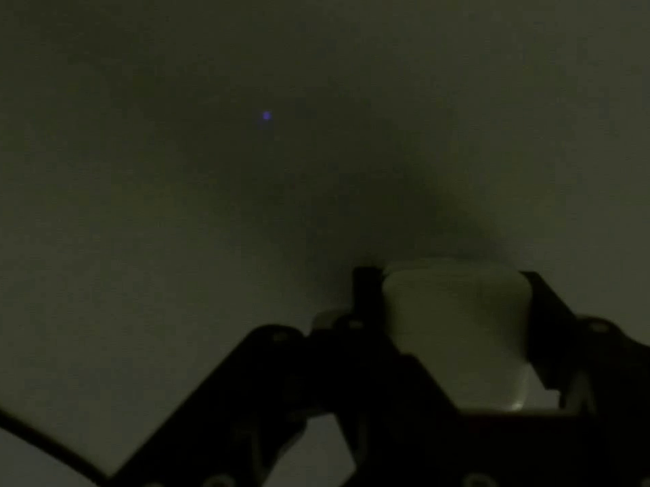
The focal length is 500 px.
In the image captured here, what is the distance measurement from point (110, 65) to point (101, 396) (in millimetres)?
111

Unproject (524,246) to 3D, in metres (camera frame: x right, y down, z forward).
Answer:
(0.070, 0.001, 0.170)

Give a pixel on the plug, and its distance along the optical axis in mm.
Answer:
(459, 331), 149 mm

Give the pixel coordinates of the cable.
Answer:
(15, 427)

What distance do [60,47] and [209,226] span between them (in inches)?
2.66

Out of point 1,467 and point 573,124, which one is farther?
point 1,467

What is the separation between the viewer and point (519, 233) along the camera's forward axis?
0.555 feet

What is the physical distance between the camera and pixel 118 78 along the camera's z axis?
0.514ft

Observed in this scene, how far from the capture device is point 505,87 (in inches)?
6.21

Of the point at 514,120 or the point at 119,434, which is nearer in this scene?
the point at 514,120

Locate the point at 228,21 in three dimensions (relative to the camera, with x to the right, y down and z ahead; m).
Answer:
(-0.029, -0.067, 0.153)

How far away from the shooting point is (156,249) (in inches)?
6.65

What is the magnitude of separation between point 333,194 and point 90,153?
0.077m

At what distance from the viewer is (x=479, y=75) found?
0.515ft

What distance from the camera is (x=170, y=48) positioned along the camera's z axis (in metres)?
0.155

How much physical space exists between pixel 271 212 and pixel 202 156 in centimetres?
2.8

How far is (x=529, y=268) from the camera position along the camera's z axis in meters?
0.172

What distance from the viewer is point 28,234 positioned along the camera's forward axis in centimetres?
16.7
